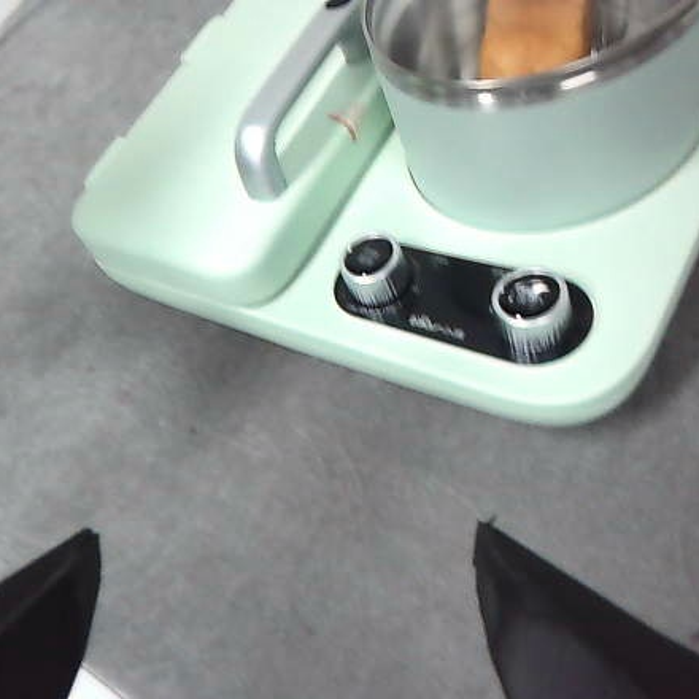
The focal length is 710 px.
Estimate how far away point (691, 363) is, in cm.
35.7
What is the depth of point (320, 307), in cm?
38.9
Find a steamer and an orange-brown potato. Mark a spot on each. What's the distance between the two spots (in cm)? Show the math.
Steamer: at (545, 137), depth ≈ 31.2 cm
Orange-brown potato: at (536, 37), depth ≈ 32.1 cm
Difference in the image plane ≈ 4.8 cm
Depth difference = 32.1 - 31.2 = 0.9 cm
Total distance = sqrt(difference in the image plane^2 + depth difference^2) = sqrt(4.8^2 + 0.9^2) = 4.9 cm
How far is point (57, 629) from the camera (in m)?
0.10
